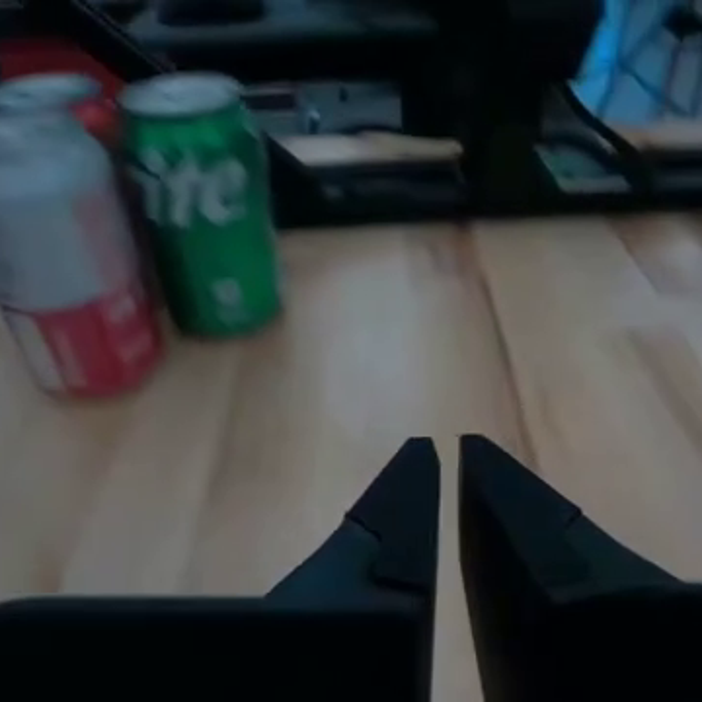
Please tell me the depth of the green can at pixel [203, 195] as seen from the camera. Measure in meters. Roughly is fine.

0.29 m.

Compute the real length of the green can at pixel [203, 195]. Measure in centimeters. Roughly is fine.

13 cm.

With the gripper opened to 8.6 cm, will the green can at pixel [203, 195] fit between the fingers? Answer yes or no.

Yes.

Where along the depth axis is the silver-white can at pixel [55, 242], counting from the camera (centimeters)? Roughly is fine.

26 cm.

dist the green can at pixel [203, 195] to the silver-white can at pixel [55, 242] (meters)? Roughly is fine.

0.07 m.

